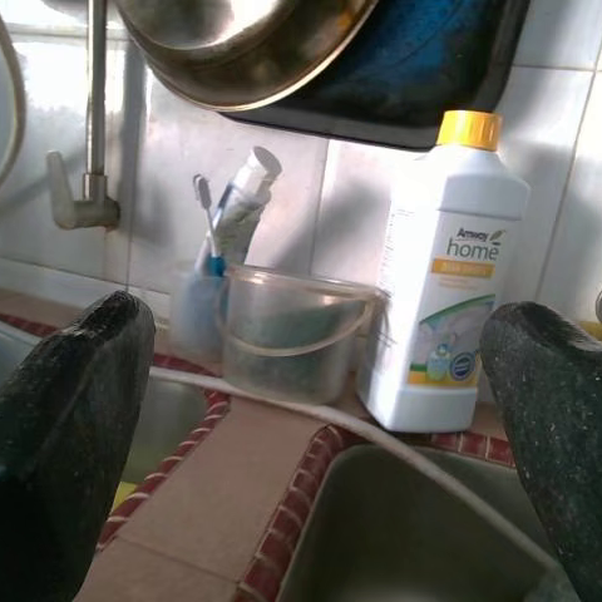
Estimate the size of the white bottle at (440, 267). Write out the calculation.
Physical span ≈ 22.3 cm
Opposite edges: (400, 430), (480, 113)
Span in pixels = sqrt((480 - 400)^2 + (430 - 113)^2) = 327 px
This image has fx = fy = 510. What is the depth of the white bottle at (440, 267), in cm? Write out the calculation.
Depth = focal length * physical span / span in pixels = 510 * 22.3 / 327 = 34.8 cm
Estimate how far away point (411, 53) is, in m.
0.36
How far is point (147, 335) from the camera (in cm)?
10.0
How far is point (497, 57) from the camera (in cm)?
35.2
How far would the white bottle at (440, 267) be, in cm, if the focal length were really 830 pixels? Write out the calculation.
Depth = focal length * physical span / span in pixels = 830 * 22.3 / 327 = 56.6 cm
